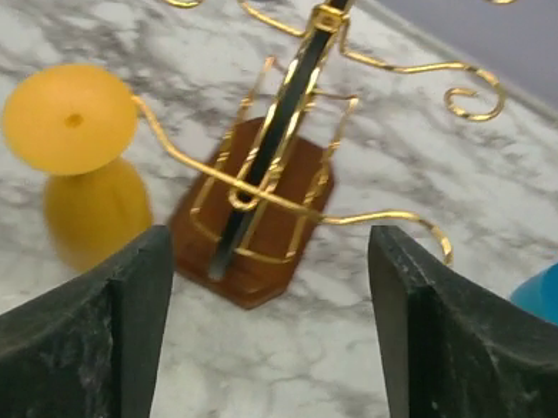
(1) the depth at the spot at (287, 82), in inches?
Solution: 13 inches
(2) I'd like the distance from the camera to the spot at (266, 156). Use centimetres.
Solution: 34 centimetres
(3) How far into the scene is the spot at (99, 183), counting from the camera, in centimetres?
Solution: 38 centimetres
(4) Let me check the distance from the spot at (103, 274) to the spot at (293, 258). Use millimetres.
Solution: 471 millimetres
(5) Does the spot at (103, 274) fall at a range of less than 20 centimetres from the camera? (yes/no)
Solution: Yes
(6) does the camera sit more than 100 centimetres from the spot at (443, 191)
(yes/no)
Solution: No
